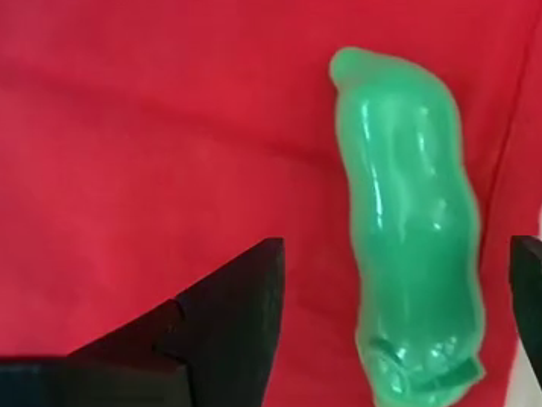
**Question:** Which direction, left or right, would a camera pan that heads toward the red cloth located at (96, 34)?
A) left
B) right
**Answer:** A

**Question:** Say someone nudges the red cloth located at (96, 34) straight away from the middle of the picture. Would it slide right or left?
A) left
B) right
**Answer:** A

